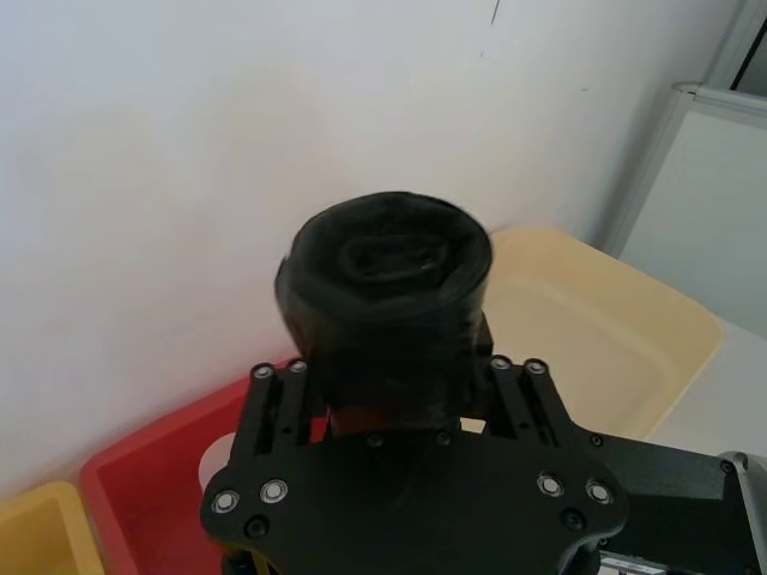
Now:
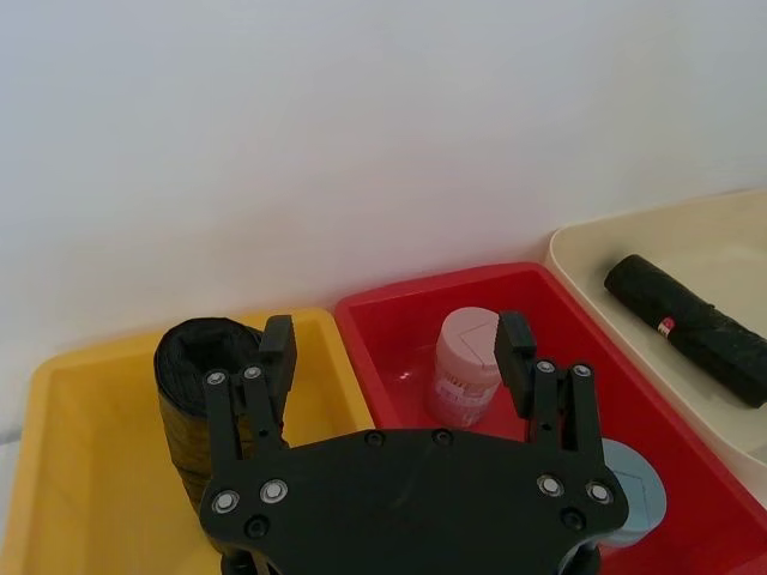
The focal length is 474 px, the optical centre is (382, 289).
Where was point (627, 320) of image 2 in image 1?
hidden
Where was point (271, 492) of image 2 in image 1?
on the gripper
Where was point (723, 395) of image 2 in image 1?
hidden
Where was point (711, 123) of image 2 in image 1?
[449, 188]
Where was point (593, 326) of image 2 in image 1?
hidden
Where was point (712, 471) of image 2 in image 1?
hidden
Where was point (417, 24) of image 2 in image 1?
[61, 181]
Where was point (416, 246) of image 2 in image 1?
[162, 379]
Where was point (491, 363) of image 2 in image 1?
hidden
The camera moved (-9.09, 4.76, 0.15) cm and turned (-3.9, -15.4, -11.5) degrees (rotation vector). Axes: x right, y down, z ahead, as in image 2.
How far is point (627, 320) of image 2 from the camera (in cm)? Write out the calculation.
Match in image 1: hidden, so can't triangulate
Estimated depth ~ 48.4 cm
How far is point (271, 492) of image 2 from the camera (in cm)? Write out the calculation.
Match in image 1: it moves with the camera, so can't triangulate
Estimated depth ~ 11.7 cm
